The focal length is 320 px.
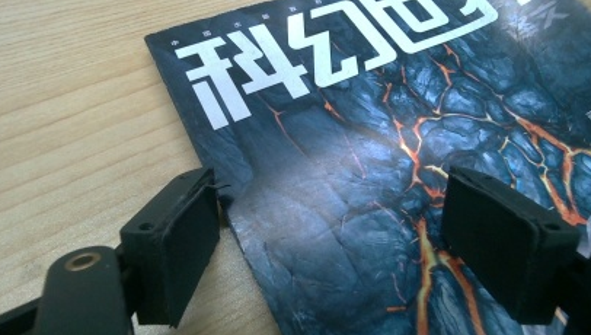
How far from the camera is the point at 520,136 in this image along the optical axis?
0.123 m

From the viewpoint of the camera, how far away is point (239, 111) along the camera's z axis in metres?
0.118

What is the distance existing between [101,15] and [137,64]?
35 millimetres

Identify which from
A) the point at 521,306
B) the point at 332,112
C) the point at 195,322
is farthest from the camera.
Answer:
the point at 332,112

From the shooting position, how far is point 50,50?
0.130 metres

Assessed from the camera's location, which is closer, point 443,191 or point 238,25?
point 443,191

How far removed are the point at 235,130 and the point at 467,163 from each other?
8.7cm

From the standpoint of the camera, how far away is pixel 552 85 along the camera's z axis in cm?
13.6

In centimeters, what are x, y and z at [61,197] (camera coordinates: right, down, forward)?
(-7.7, 1.0, 10.5)

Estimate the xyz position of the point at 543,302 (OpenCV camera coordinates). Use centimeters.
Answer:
(5.0, 2.7, 6.3)

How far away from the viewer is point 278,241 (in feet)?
0.327

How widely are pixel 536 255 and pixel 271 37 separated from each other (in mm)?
118

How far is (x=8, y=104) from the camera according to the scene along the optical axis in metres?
0.118

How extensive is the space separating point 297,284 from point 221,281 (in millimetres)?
24

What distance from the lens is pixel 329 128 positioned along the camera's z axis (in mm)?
118

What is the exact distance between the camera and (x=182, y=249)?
0.227 ft

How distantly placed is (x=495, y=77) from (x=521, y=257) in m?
0.101

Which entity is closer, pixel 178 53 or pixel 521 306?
pixel 521 306

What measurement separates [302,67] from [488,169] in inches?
3.20

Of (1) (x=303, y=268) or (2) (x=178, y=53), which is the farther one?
(2) (x=178, y=53)

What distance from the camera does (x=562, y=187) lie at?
0.115 metres

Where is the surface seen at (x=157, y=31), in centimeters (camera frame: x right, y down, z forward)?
(-6.1, -6.0, 14.0)

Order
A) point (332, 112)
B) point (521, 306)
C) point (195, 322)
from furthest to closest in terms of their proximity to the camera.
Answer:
point (332, 112)
point (195, 322)
point (521, 306)
